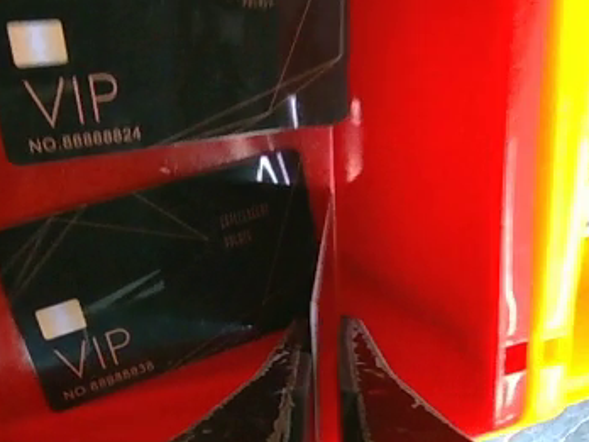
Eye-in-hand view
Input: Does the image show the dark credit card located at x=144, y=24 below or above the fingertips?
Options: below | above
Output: above
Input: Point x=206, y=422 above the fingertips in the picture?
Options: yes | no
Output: no
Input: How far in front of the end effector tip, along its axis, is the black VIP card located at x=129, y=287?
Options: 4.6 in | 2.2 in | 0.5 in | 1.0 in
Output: 1.0 in
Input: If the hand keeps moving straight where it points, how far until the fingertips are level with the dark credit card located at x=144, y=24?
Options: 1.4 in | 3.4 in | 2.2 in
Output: 2.2 in
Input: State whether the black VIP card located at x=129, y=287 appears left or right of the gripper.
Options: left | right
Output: left
